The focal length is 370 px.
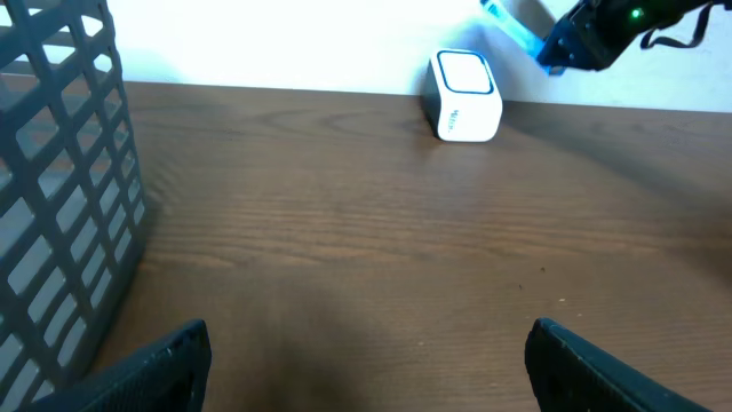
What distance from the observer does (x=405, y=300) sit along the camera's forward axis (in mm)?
316

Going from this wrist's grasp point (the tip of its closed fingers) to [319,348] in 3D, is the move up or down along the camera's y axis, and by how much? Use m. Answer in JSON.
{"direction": "down", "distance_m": 0.071}

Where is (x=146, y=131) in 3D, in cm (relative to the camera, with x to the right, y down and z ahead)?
(-27.1, -9.3, 45.0)

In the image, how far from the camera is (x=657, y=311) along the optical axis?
1.118ft

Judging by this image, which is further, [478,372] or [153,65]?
[153,65]

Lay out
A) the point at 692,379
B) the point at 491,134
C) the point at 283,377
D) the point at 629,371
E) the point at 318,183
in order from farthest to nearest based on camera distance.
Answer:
the point at 491,134 → the point at 318,183 → the point at 692,379 → the point at 283,377 → the point at 629,371

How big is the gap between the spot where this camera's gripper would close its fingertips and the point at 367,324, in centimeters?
20.8

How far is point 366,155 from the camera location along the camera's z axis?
0.471 metres

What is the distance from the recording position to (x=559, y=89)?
0.642 meters

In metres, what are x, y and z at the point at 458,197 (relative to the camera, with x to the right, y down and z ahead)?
(0.103, -0.011, 0.430)

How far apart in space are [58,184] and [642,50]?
78.5cm

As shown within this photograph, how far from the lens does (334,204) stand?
0.395 m

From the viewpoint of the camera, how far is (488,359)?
28.5 cm

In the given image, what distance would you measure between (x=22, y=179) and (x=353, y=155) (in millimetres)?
342

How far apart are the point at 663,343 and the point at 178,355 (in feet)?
1.268

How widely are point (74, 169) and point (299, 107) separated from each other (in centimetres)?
37.4

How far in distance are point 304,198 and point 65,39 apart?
0.788ft

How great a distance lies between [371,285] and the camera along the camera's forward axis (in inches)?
12.75

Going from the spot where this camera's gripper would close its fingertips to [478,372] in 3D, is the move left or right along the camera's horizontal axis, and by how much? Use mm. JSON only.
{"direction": "right", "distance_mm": 83}

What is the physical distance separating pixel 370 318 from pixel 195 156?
280 millimetres

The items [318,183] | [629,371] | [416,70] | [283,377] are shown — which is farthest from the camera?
[416,70]

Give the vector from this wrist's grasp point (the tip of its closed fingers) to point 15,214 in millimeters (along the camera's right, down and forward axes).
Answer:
(-154, -30, 66)

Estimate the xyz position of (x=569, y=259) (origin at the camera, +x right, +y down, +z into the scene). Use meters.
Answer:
(0.204, 0.053, 0.377)

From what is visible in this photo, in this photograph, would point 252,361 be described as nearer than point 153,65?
Yes

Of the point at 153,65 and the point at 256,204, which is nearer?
the point at 256,204

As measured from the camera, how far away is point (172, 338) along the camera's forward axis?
0.263 feet

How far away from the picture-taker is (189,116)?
19.20 inches
